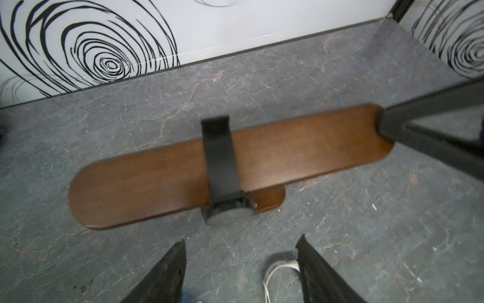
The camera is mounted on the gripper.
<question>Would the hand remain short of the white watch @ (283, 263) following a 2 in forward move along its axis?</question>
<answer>yes</answer>
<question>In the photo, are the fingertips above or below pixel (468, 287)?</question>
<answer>above</answer>
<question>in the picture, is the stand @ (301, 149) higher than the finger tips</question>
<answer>yes</answer>
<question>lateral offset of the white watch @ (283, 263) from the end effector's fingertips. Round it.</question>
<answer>5 cm to the right</answer>
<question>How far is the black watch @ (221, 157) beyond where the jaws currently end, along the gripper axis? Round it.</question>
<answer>4 cm</answer>
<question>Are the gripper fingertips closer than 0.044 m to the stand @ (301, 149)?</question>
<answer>no</answer>
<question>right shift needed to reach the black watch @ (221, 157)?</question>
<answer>no</answer>
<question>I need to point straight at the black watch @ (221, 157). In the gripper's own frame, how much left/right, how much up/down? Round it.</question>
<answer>1 cm to the left and 3 cm up</answer>
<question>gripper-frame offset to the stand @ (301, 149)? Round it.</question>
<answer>5 cm to the right, 3 cm up and 5 cm forward</answer>
